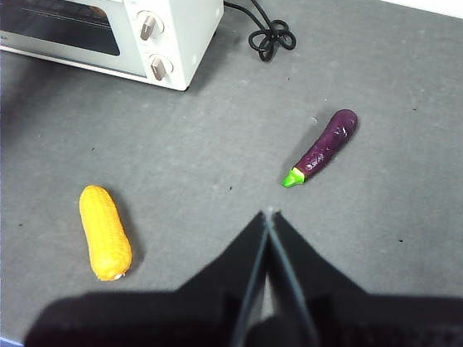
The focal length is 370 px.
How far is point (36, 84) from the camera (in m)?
0.620
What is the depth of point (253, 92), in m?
0.644
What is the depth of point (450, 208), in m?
0.546
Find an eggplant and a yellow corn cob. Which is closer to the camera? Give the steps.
Eggplant: at (341, 127), depth ≈ 56.2 cm
Yellow corn cob: at (109, 248), depth ≈ 44.0 cm
Comparison: 44.0 < 56.2
Closer to the camera: yellow corn cob
